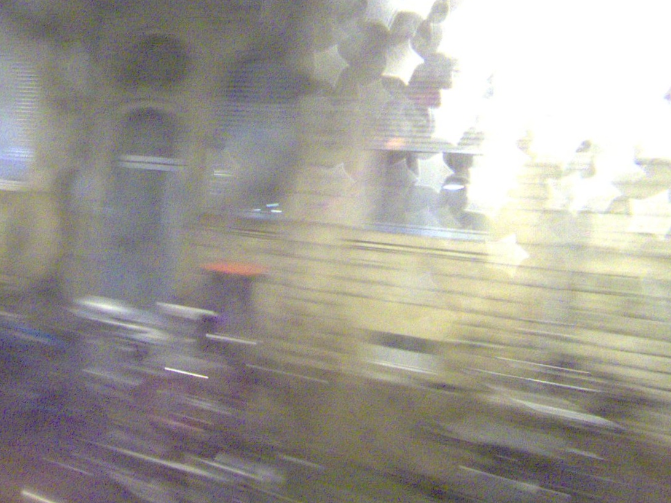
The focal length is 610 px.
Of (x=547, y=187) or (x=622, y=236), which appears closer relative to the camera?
(x=622, y=236)

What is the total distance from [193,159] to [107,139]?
136 cm

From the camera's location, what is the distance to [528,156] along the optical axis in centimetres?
665

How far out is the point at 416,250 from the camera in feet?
22.6

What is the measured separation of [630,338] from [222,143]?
512 cm

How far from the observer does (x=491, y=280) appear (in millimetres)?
6659

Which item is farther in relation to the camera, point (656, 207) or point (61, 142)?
point (61, 142)

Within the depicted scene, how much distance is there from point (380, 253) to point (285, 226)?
1.21 m

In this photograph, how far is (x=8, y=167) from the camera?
8.60 meters

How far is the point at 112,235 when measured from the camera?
825 centimetres

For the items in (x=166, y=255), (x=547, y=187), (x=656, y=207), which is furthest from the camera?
(x=166, y=255)

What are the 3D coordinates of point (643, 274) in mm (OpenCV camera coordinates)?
(2817, 213, 6018)

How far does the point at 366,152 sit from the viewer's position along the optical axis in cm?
725

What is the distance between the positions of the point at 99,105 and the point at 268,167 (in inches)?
97.0

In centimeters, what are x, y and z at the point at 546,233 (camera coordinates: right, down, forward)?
(214, -17, 658)

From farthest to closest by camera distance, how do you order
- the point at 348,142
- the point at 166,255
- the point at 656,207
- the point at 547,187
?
the point at 166,255 → the point at 348,142 → the point at 547,187 → the point at 656,207

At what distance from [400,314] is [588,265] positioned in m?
1.93

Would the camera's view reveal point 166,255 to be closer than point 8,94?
Yes

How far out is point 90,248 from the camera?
806 cm

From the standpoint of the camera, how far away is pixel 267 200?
8.03 metres

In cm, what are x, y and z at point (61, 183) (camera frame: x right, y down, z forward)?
(-385, -93, 817)

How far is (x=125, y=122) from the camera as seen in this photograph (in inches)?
326

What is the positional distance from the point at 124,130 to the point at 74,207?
125 centimetres
